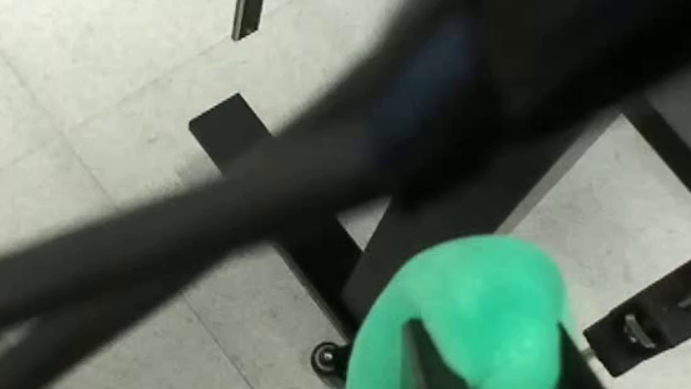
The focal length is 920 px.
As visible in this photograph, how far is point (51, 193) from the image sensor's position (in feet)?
3.553

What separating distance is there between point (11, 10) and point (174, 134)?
263mm

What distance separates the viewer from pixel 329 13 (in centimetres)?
123.3

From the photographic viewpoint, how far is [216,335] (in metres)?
1.043

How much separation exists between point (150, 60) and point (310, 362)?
43.4cm

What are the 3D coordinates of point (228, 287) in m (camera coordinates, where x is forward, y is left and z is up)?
(1.068, 0.138, -0.109)

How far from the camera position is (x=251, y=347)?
41.07 inches

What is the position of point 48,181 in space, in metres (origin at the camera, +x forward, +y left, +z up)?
(1.088, 0.353, 0.014)

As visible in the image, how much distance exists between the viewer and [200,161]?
3.693ft

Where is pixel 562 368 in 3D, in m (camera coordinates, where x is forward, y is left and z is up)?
(0.146, -0.035, -0.028)

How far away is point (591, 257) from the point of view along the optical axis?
1.168 m

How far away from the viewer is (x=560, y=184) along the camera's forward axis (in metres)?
1.202

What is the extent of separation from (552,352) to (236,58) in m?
1.075

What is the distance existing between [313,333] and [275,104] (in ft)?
0.986

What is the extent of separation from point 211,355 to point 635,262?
0.551 metres

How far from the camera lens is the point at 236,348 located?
3.410ft

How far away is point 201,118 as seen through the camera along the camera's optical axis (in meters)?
1.042
